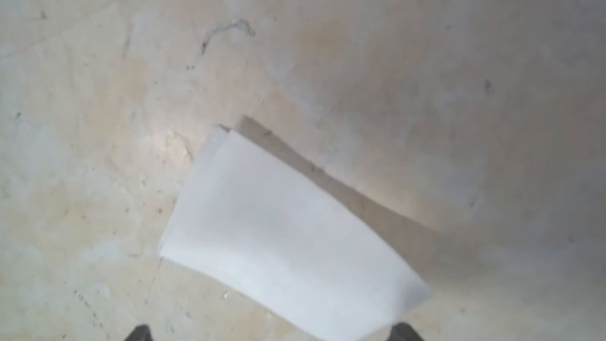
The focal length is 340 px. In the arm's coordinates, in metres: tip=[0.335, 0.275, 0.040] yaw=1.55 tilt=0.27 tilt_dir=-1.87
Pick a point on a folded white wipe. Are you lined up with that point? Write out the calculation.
Folded white wipe: pixel (288, 242)
Where the gripper would land: (295, 260)
Offset right in the picture ≈ -0.003 m
Offset up in the picture ≈ 0.007 m
Picture right, in the arm's axes = (cos(yaw), sin(yaw)) = (cos(1.55), sin(1.55)) = (0.021, 1.000)
Picture up, in the arm's axes = (-sin(yaw), cos(yaw)) = (-1.000, 0.021)
Move = offset right × picture right + offset up × picture up = -0.003 × (0.021, 1.000) + 0.007 × (-1.000, 0.021) = (-0.007, -0.003) m
New position = tip + move = (0.335, 0.275) + (-0.007, -0.003) = (0.328, 0.272) m
Length of the move = √((-0.007)² + (-0.003)²) = 0.008 m
Lined up (within 0.02 m)? 0.008 < 0.02, so yes
